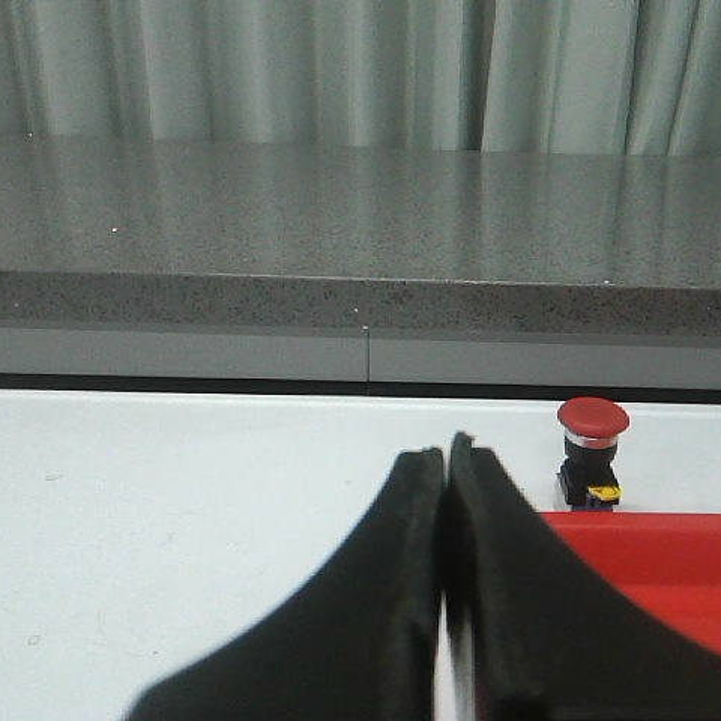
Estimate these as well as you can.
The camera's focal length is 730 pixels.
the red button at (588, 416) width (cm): 3.7
